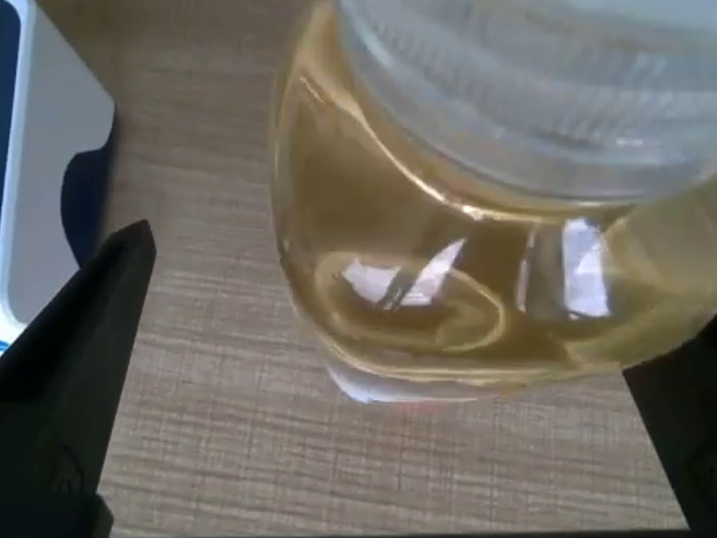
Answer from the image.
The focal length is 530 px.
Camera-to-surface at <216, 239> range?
22.6 cm

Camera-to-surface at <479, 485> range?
20.3 cm

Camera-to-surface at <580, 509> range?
20.3 cm

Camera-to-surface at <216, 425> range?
20.2 cm

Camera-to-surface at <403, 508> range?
19.9 cm

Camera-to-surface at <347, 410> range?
20.8 cm

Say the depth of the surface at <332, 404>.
20.8 cm

